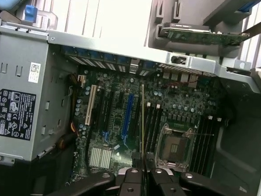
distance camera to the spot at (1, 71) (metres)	0.23
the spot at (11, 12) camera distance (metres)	0.37
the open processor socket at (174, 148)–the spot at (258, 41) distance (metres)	0.32
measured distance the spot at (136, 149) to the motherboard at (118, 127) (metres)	0.06
